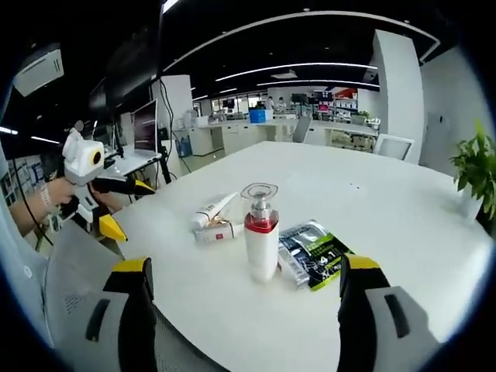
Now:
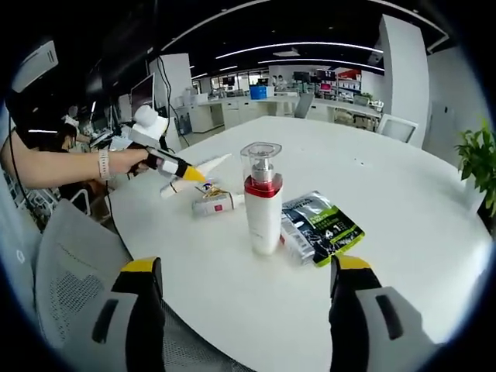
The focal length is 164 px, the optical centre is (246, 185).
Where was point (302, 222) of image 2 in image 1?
[298, 250]
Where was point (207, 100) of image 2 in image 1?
[207, 123]
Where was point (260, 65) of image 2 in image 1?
[259, 87]
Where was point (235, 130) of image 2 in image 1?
[234, 157]
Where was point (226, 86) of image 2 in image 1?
[226, 108]
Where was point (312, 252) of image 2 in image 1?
[307, 278]
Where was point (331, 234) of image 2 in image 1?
[326, 260]
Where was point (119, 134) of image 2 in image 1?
[121, 155]
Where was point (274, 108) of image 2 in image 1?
[273, 132]
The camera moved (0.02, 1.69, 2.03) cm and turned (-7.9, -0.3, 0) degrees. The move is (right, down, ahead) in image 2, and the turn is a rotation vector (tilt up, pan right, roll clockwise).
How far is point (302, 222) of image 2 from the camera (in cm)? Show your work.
Match in image 1: (298, 250)
Lens distortion: too large to triangulate
Depth ≈ 27.9 cm
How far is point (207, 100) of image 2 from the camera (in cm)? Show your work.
Match in image 1: (207, 123)
Lens distortion: too large to triangulate
Depth ≈ 337.0 cm
